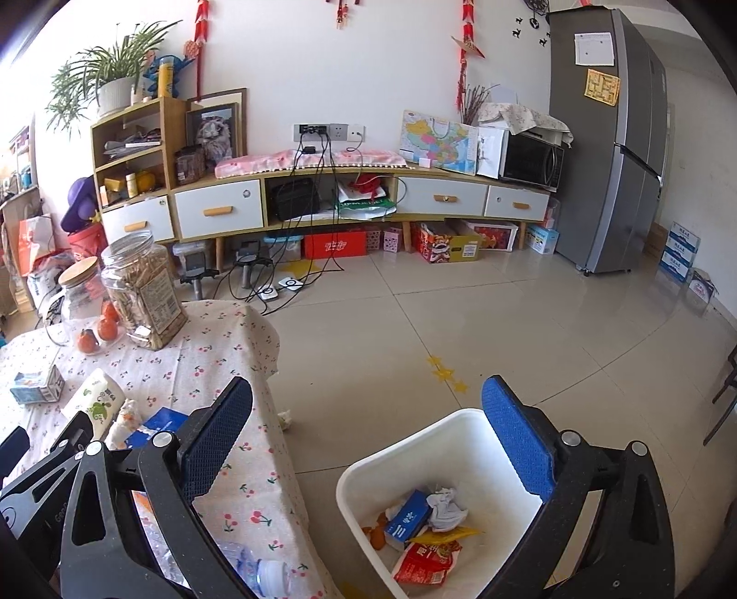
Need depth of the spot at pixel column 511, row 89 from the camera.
It's about 1163 mm away.
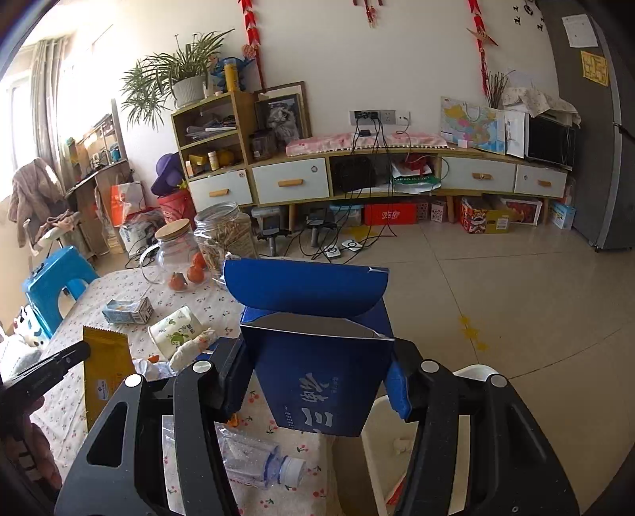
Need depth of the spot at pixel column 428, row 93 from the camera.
It's about 1033 mm away.
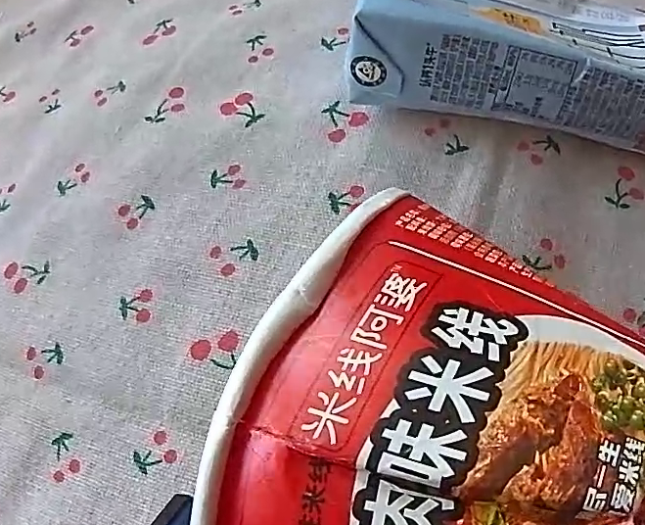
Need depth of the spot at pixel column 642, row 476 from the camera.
It's about 85 mm away.
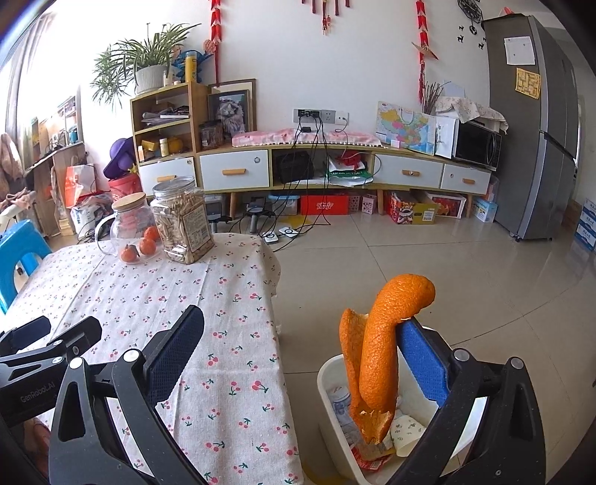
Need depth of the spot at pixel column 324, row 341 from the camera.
It's about 614 mm away.
